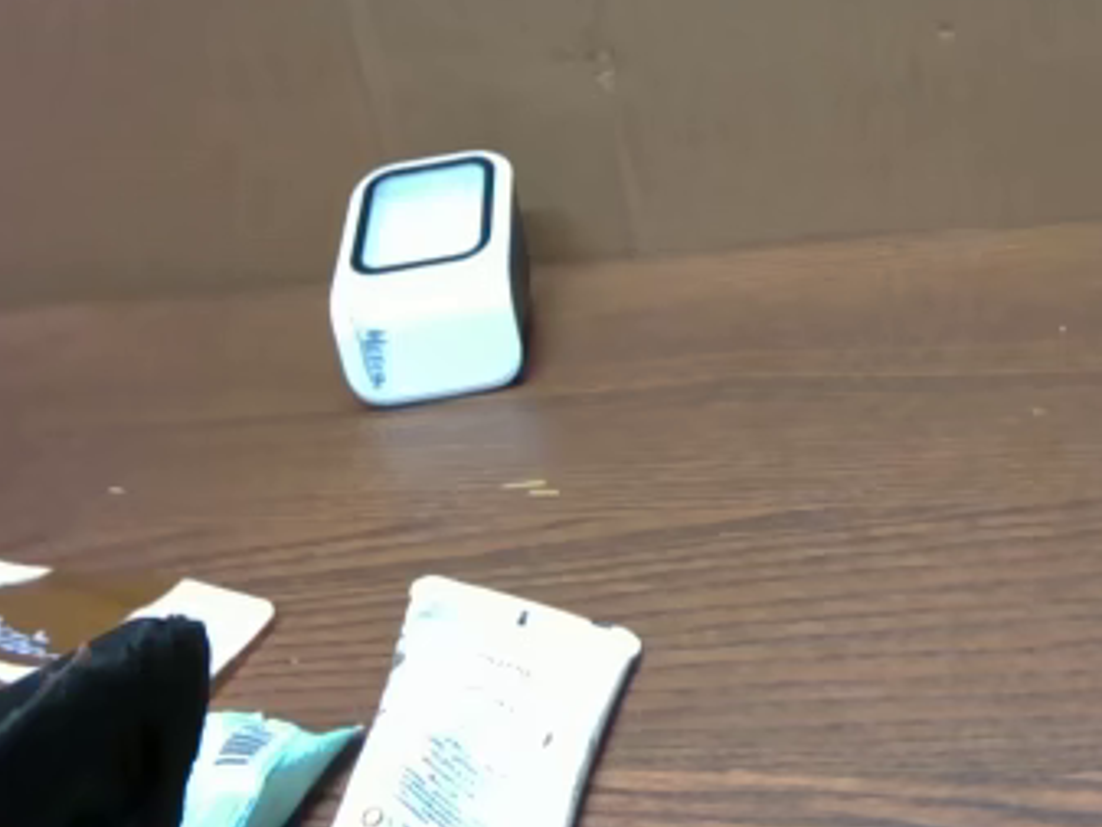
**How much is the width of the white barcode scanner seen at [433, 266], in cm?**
roughly 9.5 cm

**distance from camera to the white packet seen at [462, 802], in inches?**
roughly 10.8 in

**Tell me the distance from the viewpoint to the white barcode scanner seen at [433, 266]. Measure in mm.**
roughly 523 mm

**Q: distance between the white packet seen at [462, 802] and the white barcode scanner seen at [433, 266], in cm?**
roughly 29.7 cm

